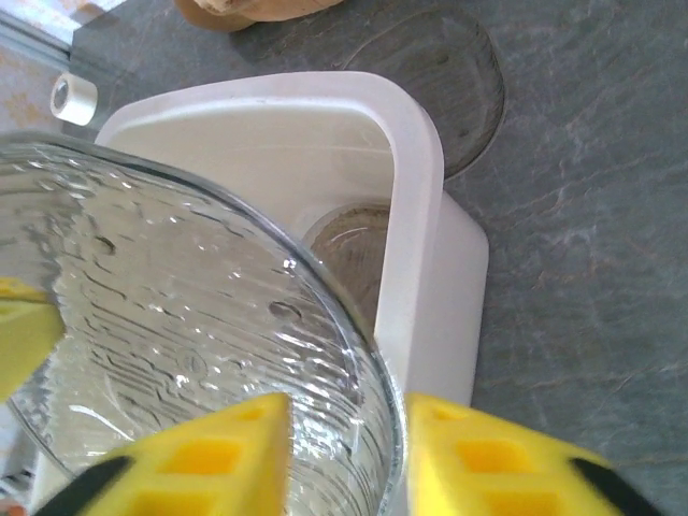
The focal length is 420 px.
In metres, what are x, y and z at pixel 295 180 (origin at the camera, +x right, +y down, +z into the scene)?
(-0.038, -0.054, 0.304)

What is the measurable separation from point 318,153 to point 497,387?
0.645 feet

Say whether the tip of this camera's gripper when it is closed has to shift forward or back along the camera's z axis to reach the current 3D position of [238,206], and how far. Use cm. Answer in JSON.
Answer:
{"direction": "forward", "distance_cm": 3.6}

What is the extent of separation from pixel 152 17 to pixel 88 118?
18.4cm

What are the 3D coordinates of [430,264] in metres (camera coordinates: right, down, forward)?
(0.027, 0.004, 0.140)

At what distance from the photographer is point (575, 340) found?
0.870ft

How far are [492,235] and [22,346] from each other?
269 mm

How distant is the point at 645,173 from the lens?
254 millimetres

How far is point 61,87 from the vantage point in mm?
622

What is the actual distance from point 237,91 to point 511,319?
22.3cm

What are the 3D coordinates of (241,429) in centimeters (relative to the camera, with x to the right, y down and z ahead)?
(-1.9, 3.0, 7.3)

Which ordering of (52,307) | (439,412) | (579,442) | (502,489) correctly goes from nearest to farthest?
(502,489) < (439,412) < (52,307) < (579,442)

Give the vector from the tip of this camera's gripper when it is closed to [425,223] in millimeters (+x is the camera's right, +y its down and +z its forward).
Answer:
(25, -45, 44)

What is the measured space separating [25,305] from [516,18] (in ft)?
1.126

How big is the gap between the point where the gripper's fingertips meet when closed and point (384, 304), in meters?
0.053

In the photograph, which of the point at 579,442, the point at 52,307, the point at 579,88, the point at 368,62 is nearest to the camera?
the point at 52,307

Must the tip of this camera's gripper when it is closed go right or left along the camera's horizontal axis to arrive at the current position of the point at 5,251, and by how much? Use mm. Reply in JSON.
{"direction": "left", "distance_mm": 130}

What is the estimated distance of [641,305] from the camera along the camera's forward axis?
249 millimetres

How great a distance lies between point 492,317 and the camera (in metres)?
0.294

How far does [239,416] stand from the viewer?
0.256ft

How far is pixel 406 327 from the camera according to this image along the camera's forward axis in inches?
5.39

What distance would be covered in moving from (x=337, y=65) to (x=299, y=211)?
142 mm

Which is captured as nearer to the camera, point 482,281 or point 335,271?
point 482,281

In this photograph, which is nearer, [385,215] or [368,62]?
[385,215]

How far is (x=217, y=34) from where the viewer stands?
0.492 meters

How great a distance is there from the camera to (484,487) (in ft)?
0.188

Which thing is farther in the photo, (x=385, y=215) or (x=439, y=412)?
(x=385, y=215)
